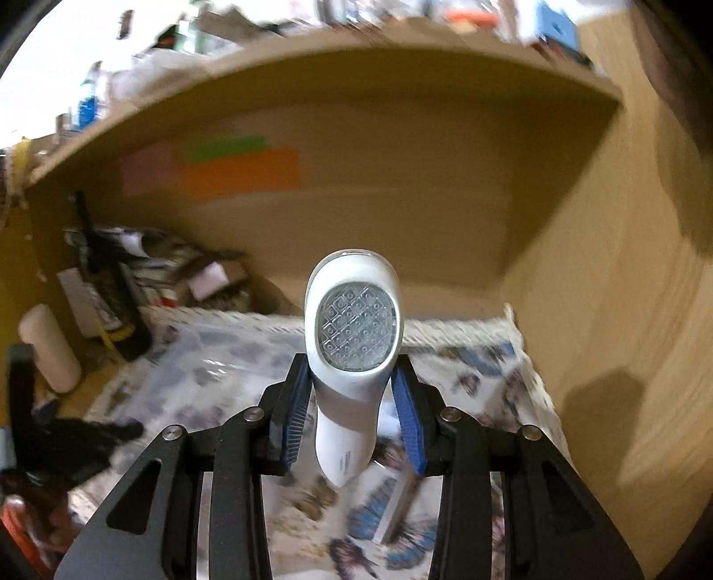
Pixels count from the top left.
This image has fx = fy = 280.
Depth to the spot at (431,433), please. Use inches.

2.7 inches, roughly.

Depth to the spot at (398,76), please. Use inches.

7.4 inches, roughly.

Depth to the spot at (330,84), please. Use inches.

8.6 inches, roughly.

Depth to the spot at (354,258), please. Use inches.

4.1 inches, roughly.

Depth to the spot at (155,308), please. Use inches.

14.8 inches, roughly.

